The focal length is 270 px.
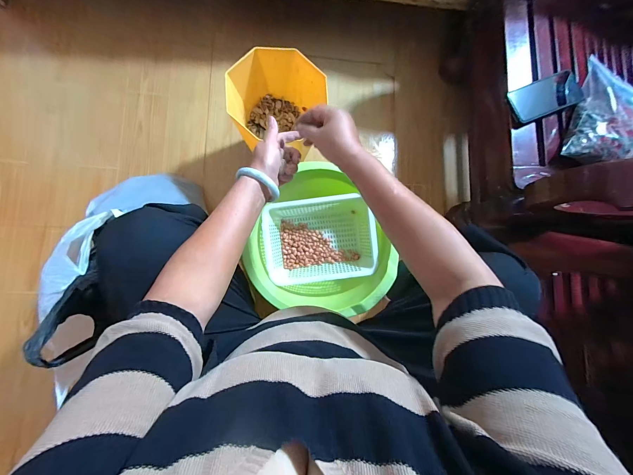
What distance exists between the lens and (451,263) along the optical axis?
0.985ft

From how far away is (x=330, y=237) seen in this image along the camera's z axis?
0.800 m

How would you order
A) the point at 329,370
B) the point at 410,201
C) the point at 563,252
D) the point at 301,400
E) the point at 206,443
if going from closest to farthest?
1. the point at 206,443
2. the point at 301,400
3. the point at 329,370
4. the point at 410,201
5. the point at 563,252

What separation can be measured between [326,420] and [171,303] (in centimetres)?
20.9

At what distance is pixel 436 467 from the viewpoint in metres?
0.185

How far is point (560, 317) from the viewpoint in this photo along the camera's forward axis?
2.283 feet

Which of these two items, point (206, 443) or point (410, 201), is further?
point (410, 201)

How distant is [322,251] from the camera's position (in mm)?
788

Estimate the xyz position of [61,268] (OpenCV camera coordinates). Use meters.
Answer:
(-0.417, 0.051, 0.441)

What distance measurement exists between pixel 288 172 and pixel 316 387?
1.115ft

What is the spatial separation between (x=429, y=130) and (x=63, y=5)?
3.791 feet

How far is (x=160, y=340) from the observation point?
0.895ft

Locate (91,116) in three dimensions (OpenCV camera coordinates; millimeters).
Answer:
(-648, -349, 780)

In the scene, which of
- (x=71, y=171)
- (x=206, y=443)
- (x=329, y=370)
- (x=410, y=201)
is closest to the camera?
(x=206, y=443)

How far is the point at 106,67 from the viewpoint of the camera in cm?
81.1

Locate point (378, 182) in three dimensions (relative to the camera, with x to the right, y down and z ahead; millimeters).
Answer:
(81, -73, 356)

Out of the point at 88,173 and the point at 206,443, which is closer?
the point at 206,443

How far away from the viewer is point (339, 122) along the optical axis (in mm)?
400

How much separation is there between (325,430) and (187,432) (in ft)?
0.338

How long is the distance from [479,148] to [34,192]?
121.3 centimetres

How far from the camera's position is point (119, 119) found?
0.781 meters

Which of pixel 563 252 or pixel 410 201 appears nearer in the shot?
pixel 410 201

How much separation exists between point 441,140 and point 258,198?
0.740 meters
